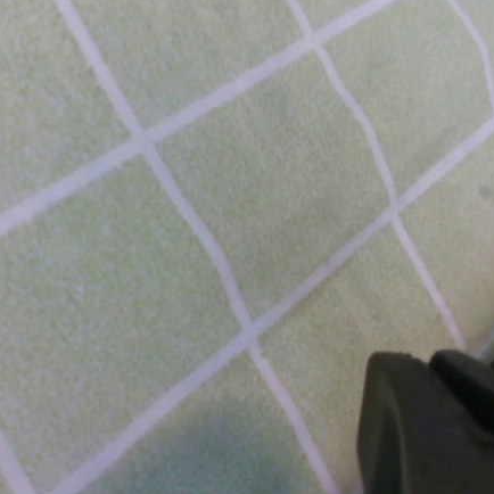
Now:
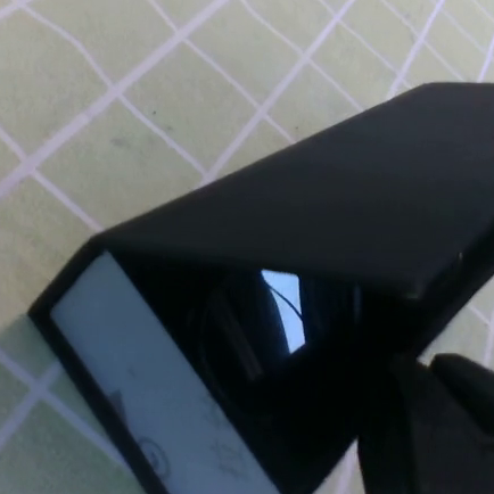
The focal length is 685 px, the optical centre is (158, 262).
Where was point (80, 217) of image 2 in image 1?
[428, 290]
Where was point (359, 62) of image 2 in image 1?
out of view
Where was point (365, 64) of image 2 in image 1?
out of view
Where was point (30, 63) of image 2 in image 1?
[428, 64]
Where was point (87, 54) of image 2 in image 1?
[486, 60]
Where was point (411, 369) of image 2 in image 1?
on the gripper
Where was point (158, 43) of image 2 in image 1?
out of view
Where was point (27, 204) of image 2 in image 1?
[381, 264]
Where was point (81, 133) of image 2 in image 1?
[454, 174]
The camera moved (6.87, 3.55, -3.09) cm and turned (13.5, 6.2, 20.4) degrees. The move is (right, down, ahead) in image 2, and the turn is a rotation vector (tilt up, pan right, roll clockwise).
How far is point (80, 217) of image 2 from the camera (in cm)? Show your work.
Same point in image 1: (428, 290)
Lens distortion: small
Without the rotation = (428, 290) rotated by (-13.5, -6.2, -20.4) degrees = (373, 365)
Shift in x = 373 - 80 = 293 px
Pixels from centre = 373 - 158 = 215 px
Depth = (focal length * move right - pixels from centre * move ahead) / shift = (685 * 6.87 - 215 * (-3.09)) / 293 = (4705.95 - (-664.35)) / 293 = 5370.3 / 293 = 18.3 cm
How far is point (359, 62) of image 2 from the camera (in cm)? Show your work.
Same point in image 1: out of view, so can't triangulate
Estimated depth ≈ 30.5 cm
